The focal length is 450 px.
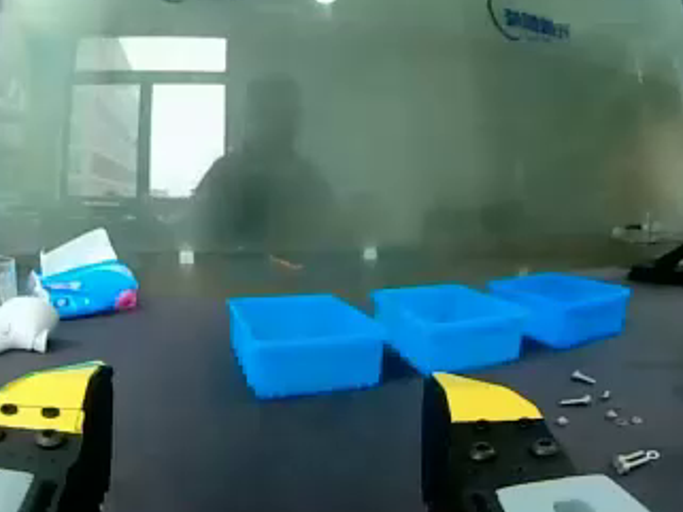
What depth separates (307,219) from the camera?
698 mm

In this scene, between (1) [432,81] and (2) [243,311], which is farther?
(1) [432,81]

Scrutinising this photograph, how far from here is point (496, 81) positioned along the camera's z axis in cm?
78.0

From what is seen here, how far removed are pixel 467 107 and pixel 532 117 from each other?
6.37 inches

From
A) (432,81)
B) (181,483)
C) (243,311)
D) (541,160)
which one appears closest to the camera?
(181,483)

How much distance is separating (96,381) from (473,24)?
2.840 feet

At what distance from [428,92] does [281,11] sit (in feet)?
0.940

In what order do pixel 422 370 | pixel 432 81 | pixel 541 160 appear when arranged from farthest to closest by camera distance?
pixel 541 160, pixel 432 81, pixel 422 370

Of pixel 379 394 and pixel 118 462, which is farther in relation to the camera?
pixel 379 394

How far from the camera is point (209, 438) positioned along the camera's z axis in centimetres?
28.2

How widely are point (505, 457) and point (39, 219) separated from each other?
698mm

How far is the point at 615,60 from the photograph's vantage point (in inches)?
34.43

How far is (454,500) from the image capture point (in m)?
0.073

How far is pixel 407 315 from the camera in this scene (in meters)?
0.427

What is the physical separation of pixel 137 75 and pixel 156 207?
20.6cm

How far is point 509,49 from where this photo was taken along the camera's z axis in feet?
2.570

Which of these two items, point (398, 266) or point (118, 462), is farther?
point (398, 266)

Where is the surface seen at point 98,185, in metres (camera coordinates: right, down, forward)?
(-0.358, -0.097, 0.596)

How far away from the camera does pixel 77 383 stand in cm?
9.0

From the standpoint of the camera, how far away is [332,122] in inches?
27.27

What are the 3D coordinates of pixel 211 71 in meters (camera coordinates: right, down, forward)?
(-0.195, -0.280, 0.625)

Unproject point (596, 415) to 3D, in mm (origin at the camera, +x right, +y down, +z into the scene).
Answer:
(196, 127, 290)

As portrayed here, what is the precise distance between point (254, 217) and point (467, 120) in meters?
0.415
